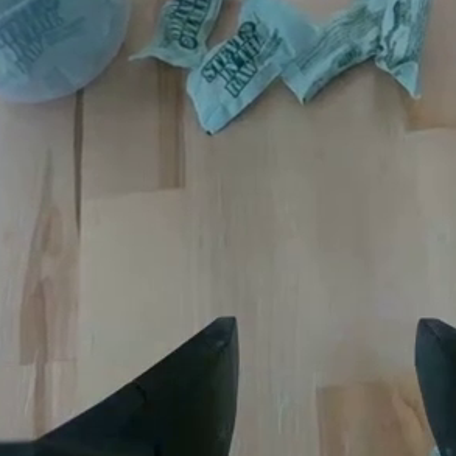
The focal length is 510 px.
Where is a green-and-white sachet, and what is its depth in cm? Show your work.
Location: (190, 11)
Endpoints: (161, 8), (209, 34)
Apparent span = √((209 - 161)² + (34 - 8)²) = 55 px
Physical span ≈ 2.4 cm
Depth = focal length × physical span / apparent span = 510 × 2.4 / 55 = 22.3 cm
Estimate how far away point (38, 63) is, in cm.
18.2
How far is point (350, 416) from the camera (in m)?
0.17
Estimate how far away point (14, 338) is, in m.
0.19
